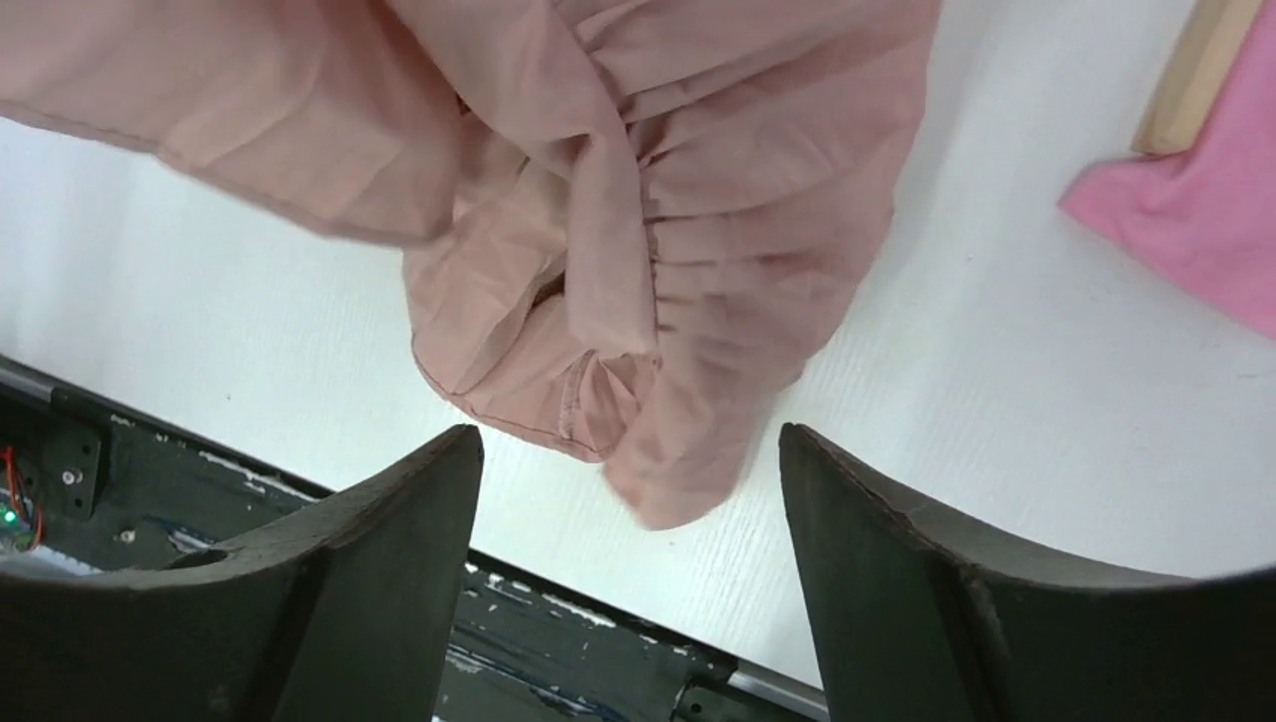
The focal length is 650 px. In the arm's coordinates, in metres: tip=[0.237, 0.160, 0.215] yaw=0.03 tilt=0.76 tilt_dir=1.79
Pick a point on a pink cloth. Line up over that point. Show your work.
Pink cloth: at (1180, 206)
Where the gripper would land: (701, 339)
Offset right in the picture ≈ 0.216 m
Offset up in the picture ≈ 0.066 m
Picture right, in the arm's axes = (cos(yaw), sin(yaw)) = (cos(0.03), sin(0.03)) = (1.000, 0.030)
Picture up, in the arm's axes = (-sin(yaw), cos(yaw)) = (-0.030, 1.000)
Move = offset right * picture right + offset up * picture up = 0.216 * (1.000, 0.030) + 0.066 * (-0.030, 1.000) = (0.214, 0.072) m
Target = tip + move = (0.237, 0.160) + (0.214, 0.072) = (0.451, 0.232) m
Distance to move = sqrt(0.214^2 + 0.072^2) = 0.226 m
Lined up already (within 0.02 m)? 0.226 >= 0.02, so no
